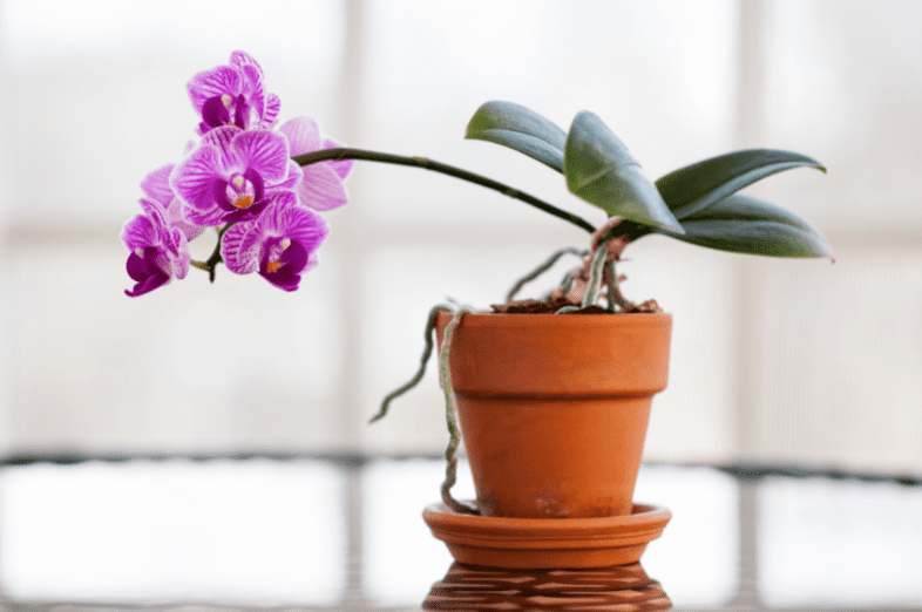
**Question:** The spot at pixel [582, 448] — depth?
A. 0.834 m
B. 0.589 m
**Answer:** B.

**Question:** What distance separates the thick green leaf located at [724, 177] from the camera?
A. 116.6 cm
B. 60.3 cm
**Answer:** B.

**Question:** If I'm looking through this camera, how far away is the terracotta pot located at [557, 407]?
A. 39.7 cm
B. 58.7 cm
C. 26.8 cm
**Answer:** B.

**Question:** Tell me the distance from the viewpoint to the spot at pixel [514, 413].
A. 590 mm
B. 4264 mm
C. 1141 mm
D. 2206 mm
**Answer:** A.

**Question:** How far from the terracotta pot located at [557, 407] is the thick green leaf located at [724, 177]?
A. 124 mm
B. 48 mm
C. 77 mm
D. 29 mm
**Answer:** A.

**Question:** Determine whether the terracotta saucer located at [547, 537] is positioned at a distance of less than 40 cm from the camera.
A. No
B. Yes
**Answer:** A.

